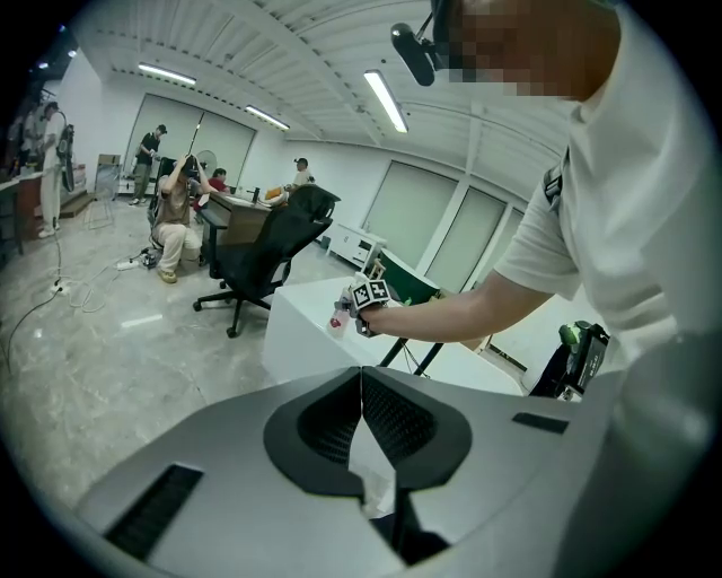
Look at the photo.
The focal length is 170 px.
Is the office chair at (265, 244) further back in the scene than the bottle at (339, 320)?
Yes.
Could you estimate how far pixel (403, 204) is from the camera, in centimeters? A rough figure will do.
339cm from the camera.
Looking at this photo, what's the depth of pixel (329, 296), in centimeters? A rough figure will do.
Pixel (329, 296) sits about 91cm away.
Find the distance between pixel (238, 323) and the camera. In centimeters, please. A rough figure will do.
Roughly 112cm.
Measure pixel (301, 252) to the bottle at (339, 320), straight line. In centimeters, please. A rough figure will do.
Around 290cm.
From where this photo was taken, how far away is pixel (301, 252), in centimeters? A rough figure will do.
Maybe 318cm.
